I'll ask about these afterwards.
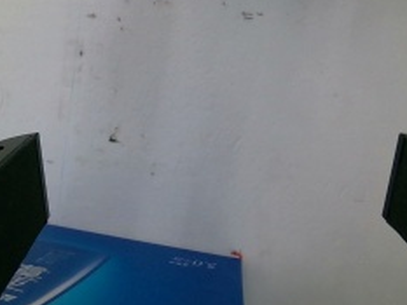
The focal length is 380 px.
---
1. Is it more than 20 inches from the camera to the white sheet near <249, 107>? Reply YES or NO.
NO
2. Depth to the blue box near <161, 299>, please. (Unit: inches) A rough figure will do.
8 inches
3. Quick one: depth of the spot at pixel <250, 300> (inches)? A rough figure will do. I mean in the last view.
12 inches
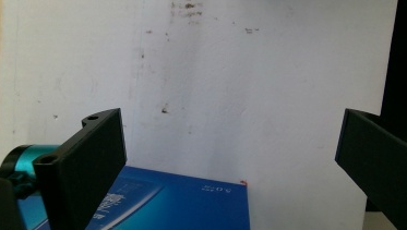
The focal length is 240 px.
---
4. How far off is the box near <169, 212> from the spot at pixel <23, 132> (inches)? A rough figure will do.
11 inches
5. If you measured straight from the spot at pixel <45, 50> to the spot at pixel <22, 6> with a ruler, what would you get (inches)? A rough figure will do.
3 inches
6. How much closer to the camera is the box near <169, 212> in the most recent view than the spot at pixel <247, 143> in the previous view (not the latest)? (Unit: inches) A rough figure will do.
4 inches
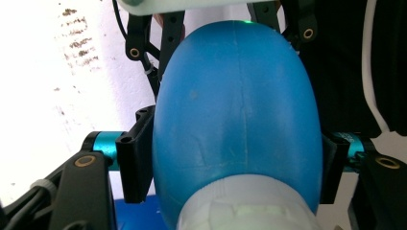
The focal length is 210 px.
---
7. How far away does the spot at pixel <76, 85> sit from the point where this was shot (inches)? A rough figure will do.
10 inches
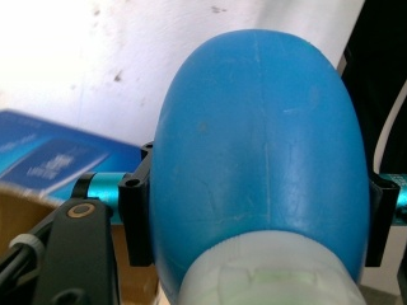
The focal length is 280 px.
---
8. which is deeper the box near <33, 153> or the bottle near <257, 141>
The box
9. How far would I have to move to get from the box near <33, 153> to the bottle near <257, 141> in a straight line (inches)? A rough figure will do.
11 inches
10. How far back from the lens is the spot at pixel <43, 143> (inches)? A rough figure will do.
12 inches
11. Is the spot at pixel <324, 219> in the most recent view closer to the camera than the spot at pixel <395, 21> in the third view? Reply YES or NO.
YES
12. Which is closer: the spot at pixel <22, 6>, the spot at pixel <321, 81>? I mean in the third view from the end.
The spot at pixel <321, 81>
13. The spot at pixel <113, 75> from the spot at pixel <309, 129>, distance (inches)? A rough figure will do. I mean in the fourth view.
13 inches
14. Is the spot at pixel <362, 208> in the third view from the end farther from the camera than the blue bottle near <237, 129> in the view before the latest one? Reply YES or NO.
YES
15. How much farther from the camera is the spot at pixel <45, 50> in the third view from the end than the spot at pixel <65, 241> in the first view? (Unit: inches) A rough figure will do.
2 inches
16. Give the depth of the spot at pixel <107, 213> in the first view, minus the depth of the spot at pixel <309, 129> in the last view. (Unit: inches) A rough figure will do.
9 inches
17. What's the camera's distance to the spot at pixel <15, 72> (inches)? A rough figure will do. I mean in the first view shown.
12 inches
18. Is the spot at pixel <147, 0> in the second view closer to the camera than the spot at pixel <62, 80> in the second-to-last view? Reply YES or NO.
NO
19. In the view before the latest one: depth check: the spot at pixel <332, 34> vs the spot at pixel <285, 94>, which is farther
The spot at pixel <332, 34>
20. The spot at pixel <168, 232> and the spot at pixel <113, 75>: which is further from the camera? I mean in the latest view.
The spot at pixel <113, 75>
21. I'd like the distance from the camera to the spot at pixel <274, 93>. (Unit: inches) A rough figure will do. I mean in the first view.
12 inches
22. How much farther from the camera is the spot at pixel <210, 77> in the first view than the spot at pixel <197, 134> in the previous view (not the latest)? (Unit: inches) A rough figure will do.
9 inches
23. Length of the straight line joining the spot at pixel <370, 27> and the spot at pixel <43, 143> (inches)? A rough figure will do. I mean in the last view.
20 inches
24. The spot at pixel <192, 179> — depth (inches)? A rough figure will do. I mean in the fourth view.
3 inches
